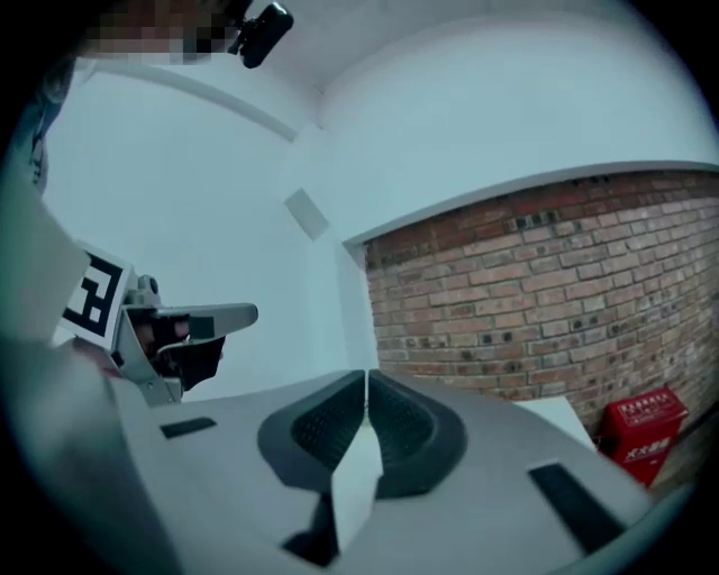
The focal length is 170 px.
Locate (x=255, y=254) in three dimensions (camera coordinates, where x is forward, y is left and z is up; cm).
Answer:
(59.8, 42.1, 12.3)

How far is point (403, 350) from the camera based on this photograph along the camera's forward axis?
0.752 m

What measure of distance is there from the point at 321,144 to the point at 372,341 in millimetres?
1160

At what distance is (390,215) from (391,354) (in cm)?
64.0

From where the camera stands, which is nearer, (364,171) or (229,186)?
(229,186)

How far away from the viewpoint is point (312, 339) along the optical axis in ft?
2.433

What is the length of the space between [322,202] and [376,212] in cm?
26.7

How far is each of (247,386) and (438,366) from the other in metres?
0.748

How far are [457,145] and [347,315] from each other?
2.741 ft

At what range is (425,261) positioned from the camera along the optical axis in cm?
72.0

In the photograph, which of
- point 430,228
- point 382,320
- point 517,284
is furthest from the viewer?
point 382,320

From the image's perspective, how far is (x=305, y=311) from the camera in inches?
29.15

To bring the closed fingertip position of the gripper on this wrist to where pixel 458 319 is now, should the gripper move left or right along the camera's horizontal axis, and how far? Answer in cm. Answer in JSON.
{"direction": "right", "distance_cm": 39.9}

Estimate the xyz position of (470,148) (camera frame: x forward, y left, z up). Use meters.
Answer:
(0.461, -0.400, 0.508)

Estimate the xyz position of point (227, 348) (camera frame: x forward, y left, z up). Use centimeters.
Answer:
(45.4, 44.6, -20.9)

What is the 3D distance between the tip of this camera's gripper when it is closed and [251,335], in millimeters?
589

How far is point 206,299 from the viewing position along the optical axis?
432 mm

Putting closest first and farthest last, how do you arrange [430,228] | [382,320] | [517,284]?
1. [517,284]
2. [430,228]
3. [382,320]

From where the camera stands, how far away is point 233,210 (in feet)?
1.763

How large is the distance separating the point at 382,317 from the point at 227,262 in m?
0.708

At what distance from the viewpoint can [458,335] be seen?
0.619m

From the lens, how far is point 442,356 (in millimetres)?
650

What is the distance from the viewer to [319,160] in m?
0.773

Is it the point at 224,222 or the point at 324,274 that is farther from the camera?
the point at 324,274

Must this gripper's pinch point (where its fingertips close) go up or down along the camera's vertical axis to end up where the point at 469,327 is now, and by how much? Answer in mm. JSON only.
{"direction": "down", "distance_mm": 114}

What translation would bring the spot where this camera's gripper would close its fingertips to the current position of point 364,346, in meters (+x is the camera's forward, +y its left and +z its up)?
(0.679, -0.018, -0.240)

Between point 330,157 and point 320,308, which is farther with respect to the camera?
point 330,157
